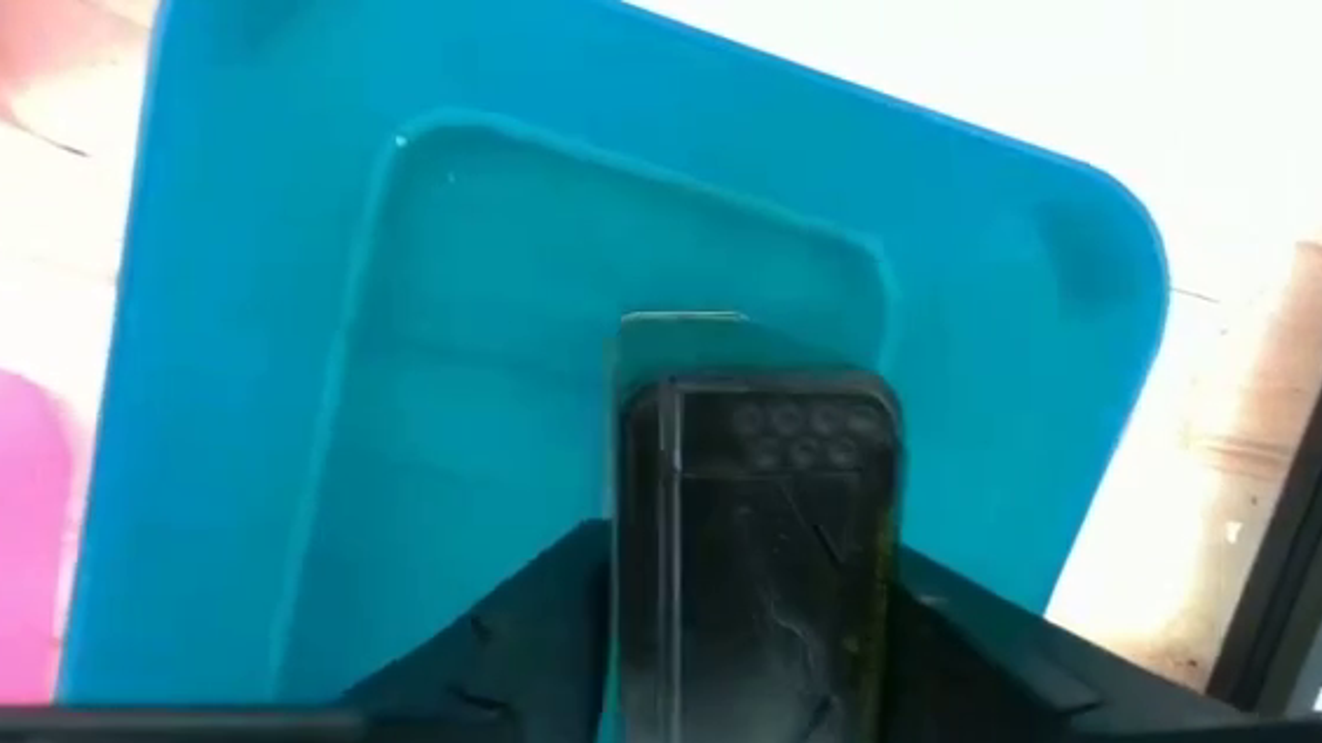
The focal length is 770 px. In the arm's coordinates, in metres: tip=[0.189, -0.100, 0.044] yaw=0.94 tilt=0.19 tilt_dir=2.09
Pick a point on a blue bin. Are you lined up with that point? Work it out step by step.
Blue bin: at (458, 176)
Going straight down, the gripper lands at: (732, 557)
Error right in the picture ≈ -0.046 m
Error up in the picture ≈ 0.059 m
Picture right, in the arm's axes = (cos(yaw), sin(yaw)) = (cos(0.94), sin(0.94)) = (0.590, 0.808)
Picture up, in the arm's axes = (-sin(yaw), cos(yaw)) = (-0.808, 0.590)
Move = error right × picture right + error up × picture up = -0.046 × (0.590, 0.808) + 0.059 × (-0.808, 0.590) = (-0.075, -0.002) m
New position = tip + move = (0.189, -0.100) + (-0.075, -0.002) = (0.114, -0.102) m
Distance to move = √((-0.075)² + (-0.002)²) = 0.075 m
Lined up (within 0.02 m)? 0.075 ≥ 0.02, so no
